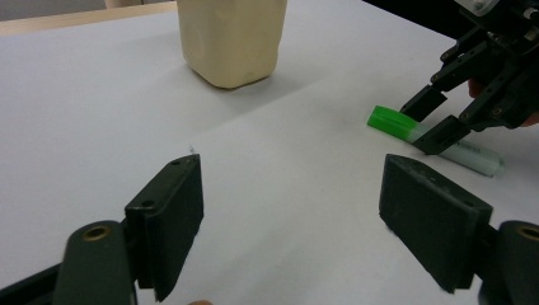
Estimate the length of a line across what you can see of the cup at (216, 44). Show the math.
Actual size ≈ 9.7 cm
Opposite edges: (182, 44), (279, 44)
Size in the image = 279 - 182 = 97 px
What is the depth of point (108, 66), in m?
0.290
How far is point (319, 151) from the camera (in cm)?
24.1
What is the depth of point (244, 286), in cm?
15.5
